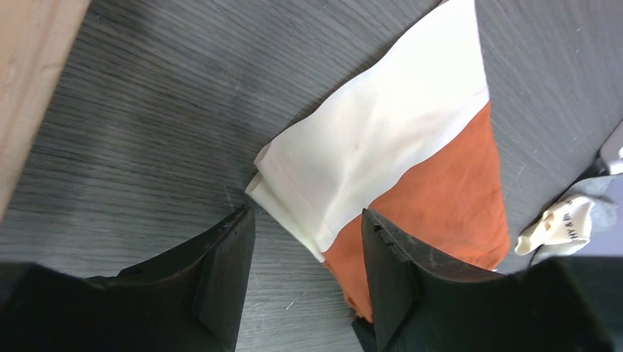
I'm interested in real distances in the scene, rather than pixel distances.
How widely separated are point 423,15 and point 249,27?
0.304ft

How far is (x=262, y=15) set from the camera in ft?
0.380

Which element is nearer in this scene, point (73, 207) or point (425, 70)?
point (73, 207)

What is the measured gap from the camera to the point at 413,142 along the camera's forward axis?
0.189 m

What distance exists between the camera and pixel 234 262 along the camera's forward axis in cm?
11.4

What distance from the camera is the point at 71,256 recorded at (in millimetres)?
115

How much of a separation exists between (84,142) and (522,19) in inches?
9.86

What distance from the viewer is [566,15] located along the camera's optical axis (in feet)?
0.753

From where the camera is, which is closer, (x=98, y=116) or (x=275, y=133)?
(x=98, y=116)

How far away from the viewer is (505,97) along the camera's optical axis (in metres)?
0.233

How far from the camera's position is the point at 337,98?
0.492 ft

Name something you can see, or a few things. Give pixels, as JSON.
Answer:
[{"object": "band", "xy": [305, 238]}]

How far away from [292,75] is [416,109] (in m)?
0.083

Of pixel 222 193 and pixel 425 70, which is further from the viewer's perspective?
pixel 425 70

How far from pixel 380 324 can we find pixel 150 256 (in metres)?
0.096

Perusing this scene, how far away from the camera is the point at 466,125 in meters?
0.211

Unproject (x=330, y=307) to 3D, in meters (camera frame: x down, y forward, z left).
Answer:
(0.092, 0.226, -0.014)

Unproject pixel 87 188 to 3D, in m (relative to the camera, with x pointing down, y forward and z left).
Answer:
(0.003, 0.109, 0.077)
